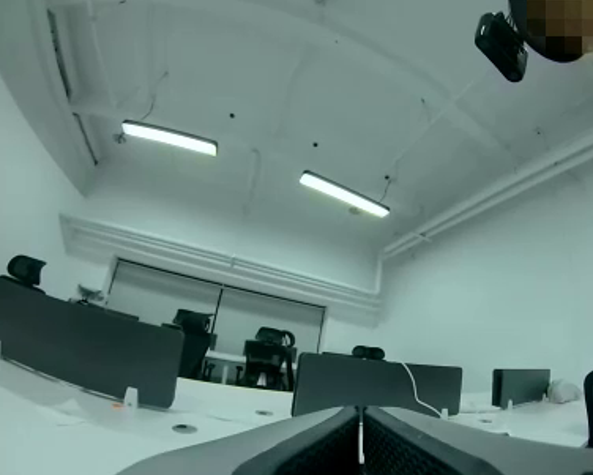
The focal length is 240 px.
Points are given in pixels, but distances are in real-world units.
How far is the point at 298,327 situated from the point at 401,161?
3.015 metres

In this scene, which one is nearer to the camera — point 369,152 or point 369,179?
point 369,152

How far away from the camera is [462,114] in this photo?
1957 mm

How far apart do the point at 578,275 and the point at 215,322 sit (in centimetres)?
460.3

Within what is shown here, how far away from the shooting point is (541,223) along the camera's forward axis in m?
1.706

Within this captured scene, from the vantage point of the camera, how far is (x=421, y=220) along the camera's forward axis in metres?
3.596

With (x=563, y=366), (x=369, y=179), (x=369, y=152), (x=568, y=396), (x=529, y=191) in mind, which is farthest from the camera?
(x=369, y=179)

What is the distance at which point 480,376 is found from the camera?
5.686 ft

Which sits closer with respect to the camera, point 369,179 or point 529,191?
point 529,191

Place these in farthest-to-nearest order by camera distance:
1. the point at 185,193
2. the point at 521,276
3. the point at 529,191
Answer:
the point at 185,193
the point at 529,191
the point at 521,276

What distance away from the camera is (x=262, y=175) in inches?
145.84

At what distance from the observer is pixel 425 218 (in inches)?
139.37

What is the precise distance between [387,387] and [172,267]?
372.7 cm

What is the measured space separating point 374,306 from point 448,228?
196.3 cm

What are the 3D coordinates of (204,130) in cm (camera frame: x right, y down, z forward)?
(-124.9, -144.2, 321.6)

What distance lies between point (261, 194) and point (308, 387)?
3.645 m

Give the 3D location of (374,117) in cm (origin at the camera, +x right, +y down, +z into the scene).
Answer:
(80.5, -137.8, 254.3)

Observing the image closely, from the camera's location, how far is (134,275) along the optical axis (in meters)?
3.598

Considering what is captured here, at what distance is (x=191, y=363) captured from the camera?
4.652ft

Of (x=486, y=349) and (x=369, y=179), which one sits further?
(x=369, y=179)

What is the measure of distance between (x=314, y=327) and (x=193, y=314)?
2.639m

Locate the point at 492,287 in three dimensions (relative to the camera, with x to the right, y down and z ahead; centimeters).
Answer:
(216.2, 47.6, 203.7)

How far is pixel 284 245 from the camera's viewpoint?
4.016 meters
